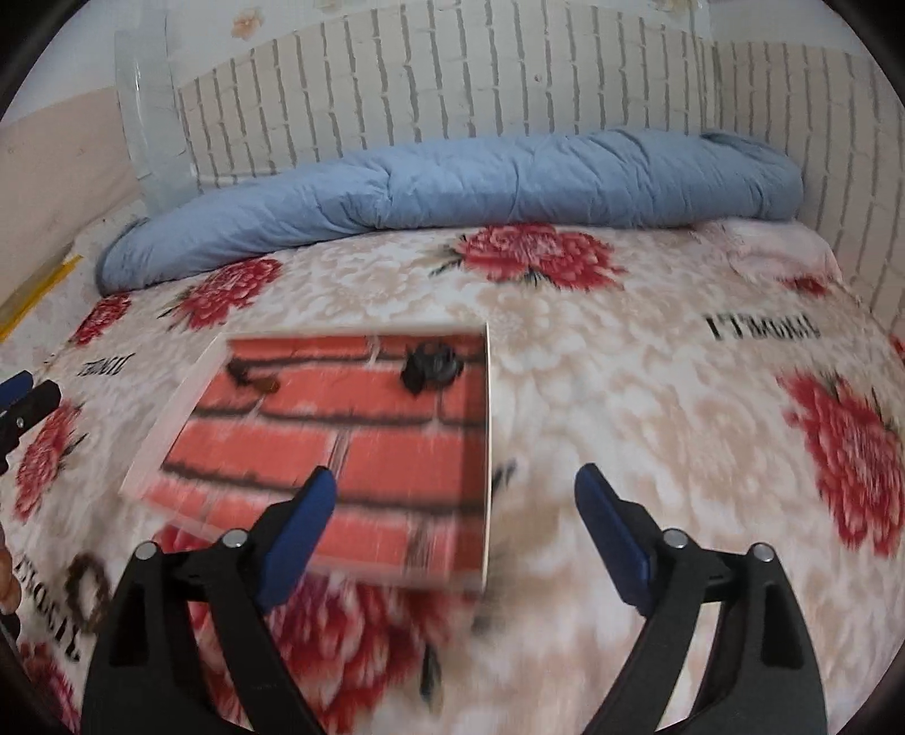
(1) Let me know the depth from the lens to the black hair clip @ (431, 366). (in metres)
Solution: around 0.295 metres
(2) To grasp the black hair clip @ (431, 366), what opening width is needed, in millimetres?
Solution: around 53 millimetres
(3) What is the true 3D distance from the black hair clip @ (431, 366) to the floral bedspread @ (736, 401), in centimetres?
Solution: around 30.2 centimetres
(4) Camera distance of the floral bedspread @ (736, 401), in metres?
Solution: around 0.260 metres
